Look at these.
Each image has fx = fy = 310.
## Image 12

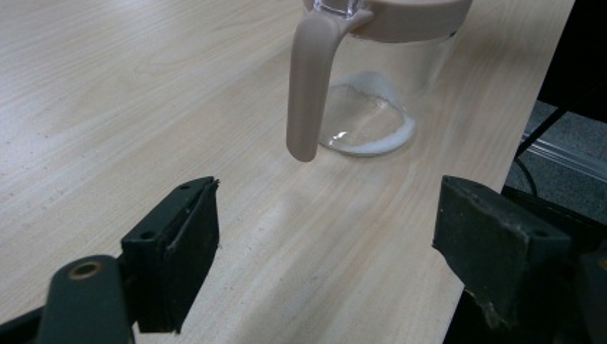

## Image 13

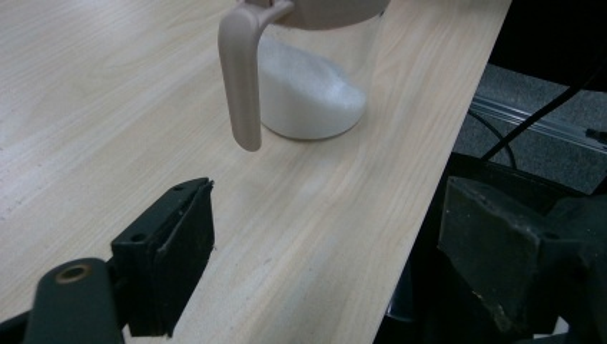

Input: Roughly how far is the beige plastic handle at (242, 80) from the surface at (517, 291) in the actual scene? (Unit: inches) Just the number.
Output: 4.7
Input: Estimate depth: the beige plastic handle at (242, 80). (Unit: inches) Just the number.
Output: 5.4
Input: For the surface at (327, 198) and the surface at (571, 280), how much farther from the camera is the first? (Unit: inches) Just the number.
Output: 4.5
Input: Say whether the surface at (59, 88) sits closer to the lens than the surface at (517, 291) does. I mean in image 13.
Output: no
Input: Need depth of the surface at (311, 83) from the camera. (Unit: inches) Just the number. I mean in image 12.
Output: 5.1
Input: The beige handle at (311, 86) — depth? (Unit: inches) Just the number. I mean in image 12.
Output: 5.1
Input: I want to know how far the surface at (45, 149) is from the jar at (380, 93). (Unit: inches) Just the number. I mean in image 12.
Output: 7.9
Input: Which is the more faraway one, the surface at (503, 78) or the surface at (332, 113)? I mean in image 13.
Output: surface at (503, 78)
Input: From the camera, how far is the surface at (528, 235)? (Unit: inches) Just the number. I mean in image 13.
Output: 2.6
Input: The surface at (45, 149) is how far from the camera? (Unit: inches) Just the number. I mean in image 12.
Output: 7.4
